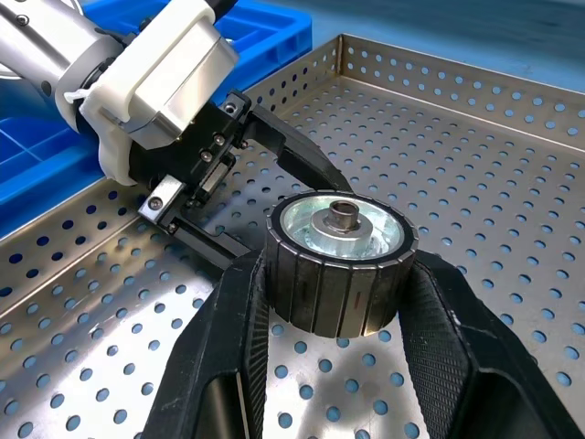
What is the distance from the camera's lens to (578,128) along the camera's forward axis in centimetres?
26.7

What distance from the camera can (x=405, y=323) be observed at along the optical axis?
0.292 feet

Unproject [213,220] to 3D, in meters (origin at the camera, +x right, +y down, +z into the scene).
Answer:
(-0.048, -0.001, 0.237)

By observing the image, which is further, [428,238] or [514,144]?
[514,144]

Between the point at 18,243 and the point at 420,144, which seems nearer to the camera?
the point at 18,243

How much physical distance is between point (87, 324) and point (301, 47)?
0.888 feet

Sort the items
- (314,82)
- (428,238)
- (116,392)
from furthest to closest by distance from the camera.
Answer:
1. (314,82)
2. (428,238)
3. (116,392)

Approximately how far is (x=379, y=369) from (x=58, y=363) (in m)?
0.158

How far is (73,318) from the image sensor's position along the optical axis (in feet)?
0.637

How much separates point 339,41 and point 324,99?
0.198ft

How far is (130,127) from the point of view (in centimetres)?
12.1

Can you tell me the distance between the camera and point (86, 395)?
0.549 feet

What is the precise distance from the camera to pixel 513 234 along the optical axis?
0.725 ft

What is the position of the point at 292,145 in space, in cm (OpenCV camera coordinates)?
(0.3, -4.1, 19.2)

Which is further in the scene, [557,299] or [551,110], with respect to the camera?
[551,110]

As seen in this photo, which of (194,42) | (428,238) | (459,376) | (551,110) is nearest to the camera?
(459,376)

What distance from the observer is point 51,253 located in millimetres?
205

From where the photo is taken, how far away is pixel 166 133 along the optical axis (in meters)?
0.120

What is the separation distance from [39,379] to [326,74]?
325 millimetres

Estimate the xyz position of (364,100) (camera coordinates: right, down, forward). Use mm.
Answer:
(71, -113, 332)

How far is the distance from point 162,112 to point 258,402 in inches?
3.56

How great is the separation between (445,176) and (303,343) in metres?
0.160

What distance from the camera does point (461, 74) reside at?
29.7cm
